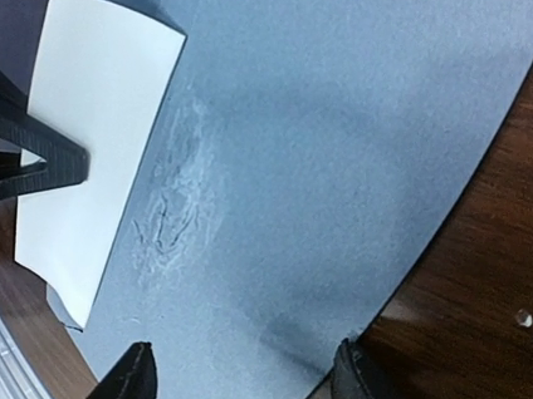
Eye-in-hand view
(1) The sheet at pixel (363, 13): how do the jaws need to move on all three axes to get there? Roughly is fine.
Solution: Should be 0.03 m right, 0.08 m up and 0.03 m forward.
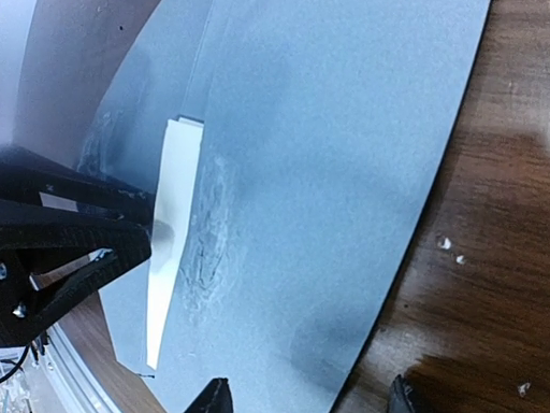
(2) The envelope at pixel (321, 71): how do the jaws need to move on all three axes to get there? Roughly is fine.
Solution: Should be 0.00 m right, 0.08 m up and 0.05 m forward.
